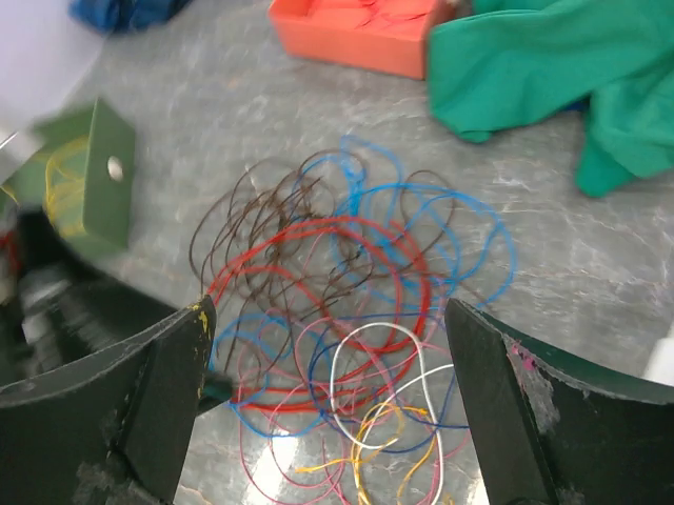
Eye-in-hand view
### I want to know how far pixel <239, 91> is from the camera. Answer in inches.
It's roughly 20.9in from the lens.

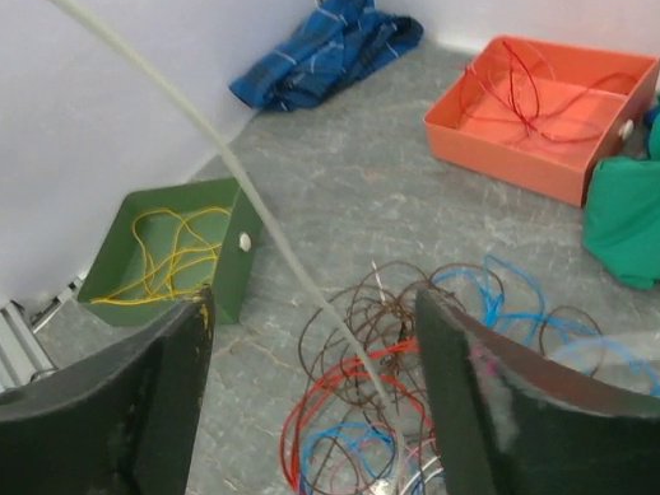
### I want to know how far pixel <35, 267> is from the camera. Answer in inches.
It's roughly 28.7in from the lens.

